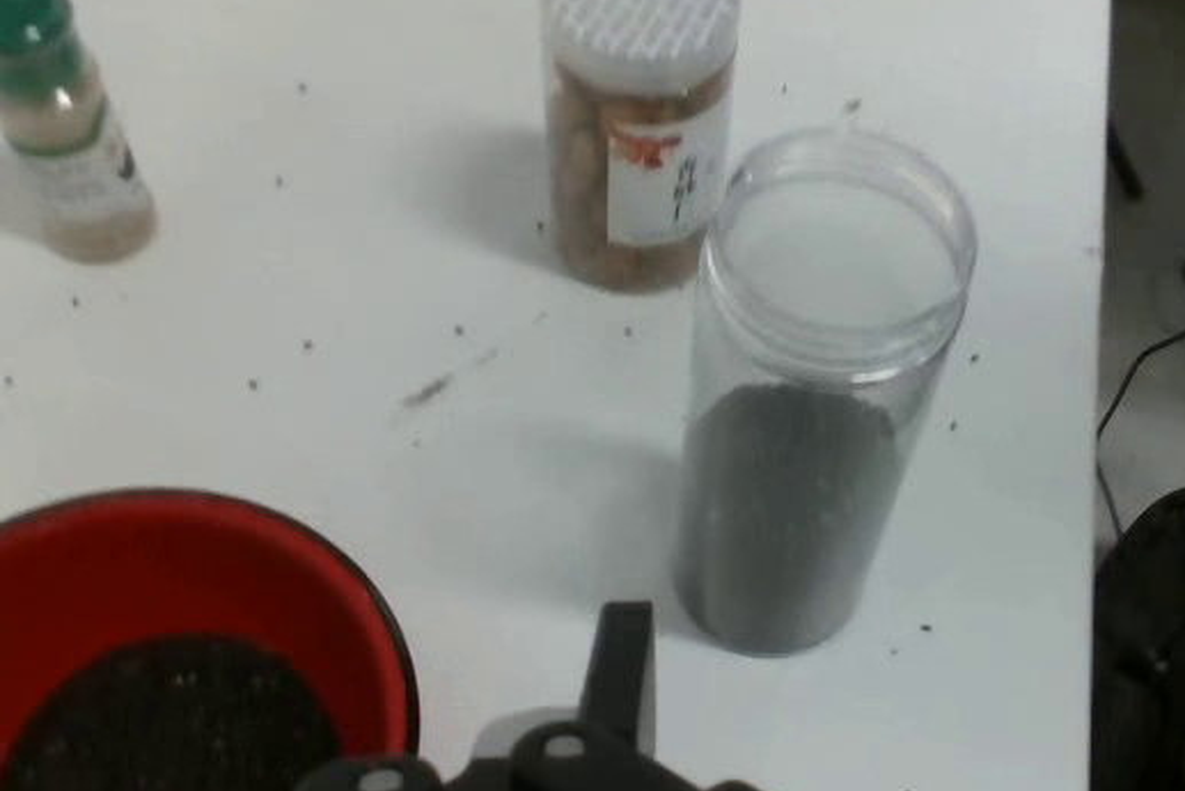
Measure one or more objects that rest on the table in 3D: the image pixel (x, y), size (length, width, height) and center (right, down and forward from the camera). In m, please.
1. clear plastic jar: [835, 273], [0.058, 0.056, 0.179], [0.057, 0.014, 0.384] m

